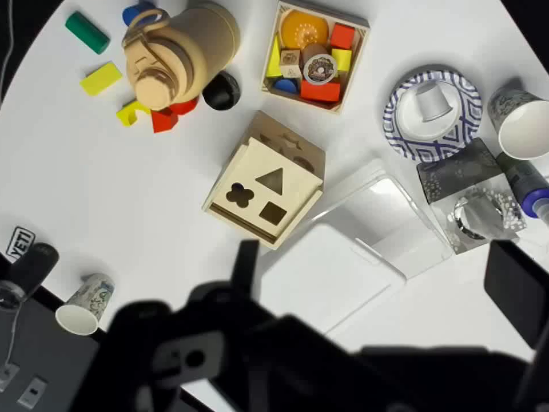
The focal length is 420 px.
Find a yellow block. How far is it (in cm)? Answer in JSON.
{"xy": [108, 75], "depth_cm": 70.2}
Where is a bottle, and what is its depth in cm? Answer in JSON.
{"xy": [537, 198], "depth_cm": 60.6}
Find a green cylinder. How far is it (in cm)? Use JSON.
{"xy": [80, 26], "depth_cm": 64.9}
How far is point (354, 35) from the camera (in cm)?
61.9
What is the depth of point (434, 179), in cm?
67.9
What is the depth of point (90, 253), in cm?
94.8
